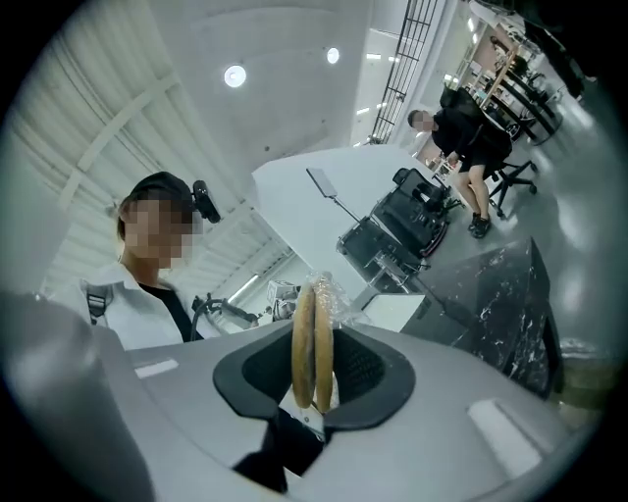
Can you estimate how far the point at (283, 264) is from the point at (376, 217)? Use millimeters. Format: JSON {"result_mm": 3289}
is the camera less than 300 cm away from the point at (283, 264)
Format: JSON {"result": false}
